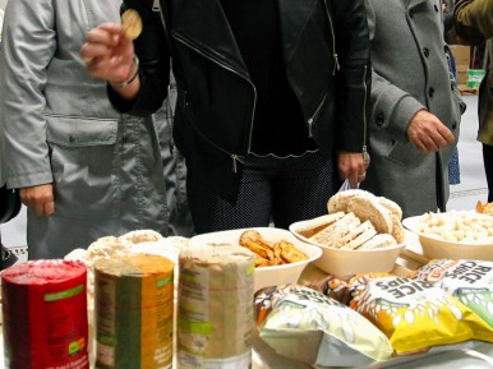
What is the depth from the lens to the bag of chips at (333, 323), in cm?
86.1
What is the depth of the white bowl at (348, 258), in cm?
116.6
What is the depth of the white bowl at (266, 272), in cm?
107.3
